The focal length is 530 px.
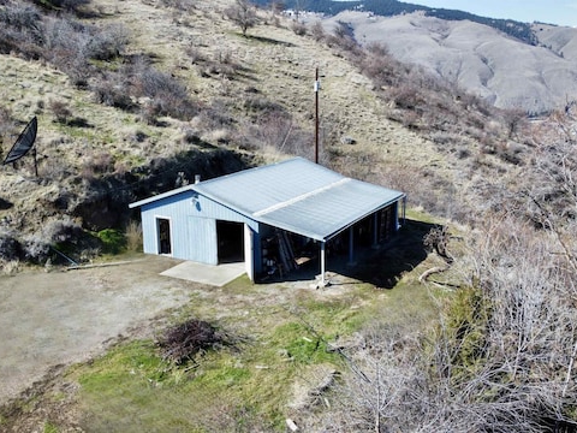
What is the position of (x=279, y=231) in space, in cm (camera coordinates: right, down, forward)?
(-31, 50, 1773)

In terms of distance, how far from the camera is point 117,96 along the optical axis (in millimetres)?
29005

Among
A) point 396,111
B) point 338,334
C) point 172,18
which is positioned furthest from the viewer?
point 172,18

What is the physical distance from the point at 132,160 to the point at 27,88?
8889mm

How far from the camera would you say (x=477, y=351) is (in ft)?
26.4

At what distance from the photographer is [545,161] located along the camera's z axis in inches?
350

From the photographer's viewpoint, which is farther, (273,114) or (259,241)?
(273,114)

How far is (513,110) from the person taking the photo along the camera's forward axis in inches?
2034

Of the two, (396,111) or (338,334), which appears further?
(396,111)

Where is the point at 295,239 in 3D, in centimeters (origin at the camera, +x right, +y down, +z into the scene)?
(24, 85, 1920)

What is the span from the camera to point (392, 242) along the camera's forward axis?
2089 centimetres

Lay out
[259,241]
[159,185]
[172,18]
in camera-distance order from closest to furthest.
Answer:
1. [259,241]
2. [159,185]
3. [172,18]

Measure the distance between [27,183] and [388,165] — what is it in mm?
21959

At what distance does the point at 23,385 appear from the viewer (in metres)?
11.0

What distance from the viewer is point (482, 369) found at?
724cm

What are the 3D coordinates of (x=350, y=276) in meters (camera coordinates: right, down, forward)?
(1.99, 1.92, 17.10)

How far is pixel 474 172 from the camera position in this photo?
34847 millimetres

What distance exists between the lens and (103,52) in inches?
1472

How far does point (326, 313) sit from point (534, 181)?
244 inches

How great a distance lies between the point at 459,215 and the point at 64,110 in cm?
2000

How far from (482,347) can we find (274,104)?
32709 millimetres

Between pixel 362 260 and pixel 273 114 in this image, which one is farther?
pixel 273 114

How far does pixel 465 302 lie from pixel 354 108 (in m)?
34.4
